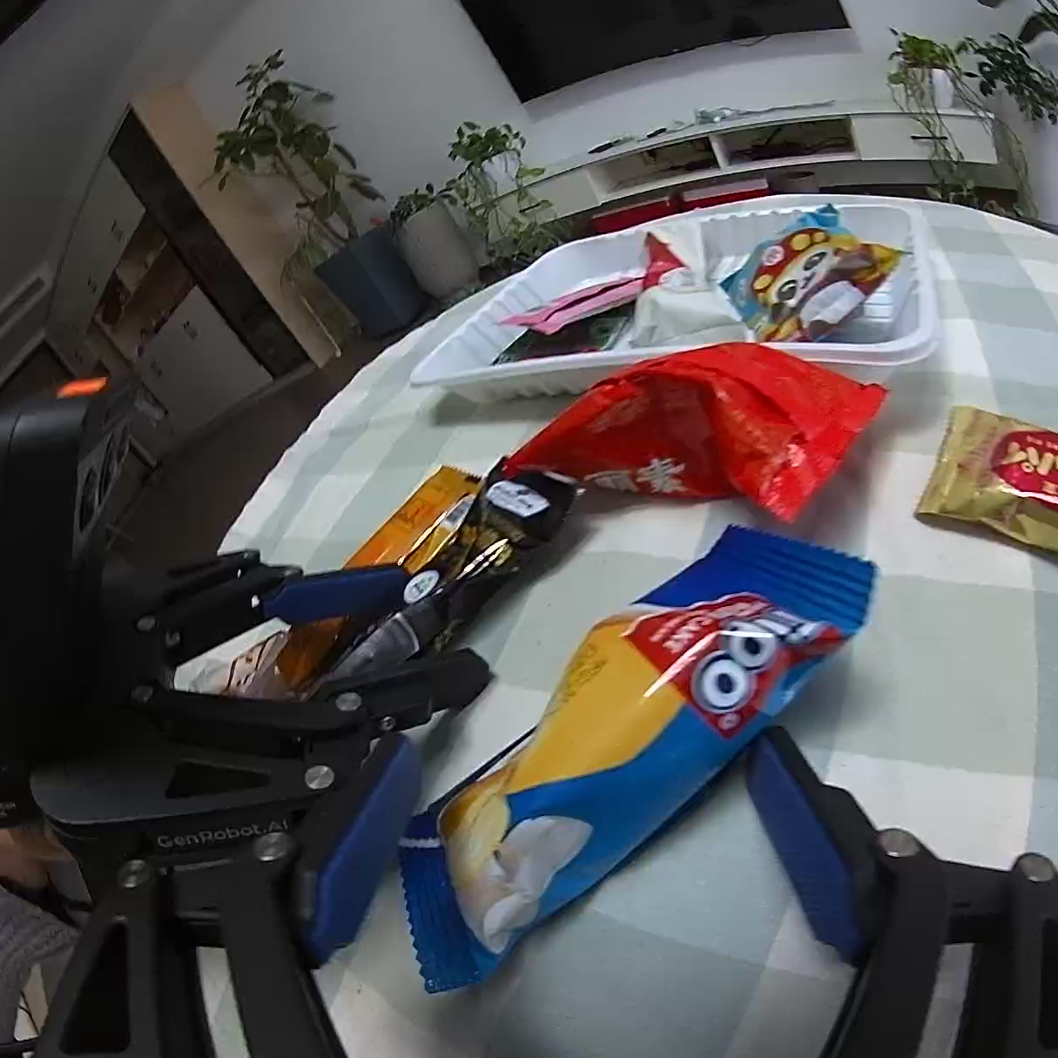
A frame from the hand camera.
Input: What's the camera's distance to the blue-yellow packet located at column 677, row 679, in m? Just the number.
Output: 0.103
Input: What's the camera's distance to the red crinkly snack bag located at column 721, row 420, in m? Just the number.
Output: 0.137
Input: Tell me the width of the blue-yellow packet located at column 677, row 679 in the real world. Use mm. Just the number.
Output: 37
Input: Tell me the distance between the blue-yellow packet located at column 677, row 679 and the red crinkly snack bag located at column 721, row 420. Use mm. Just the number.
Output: 76
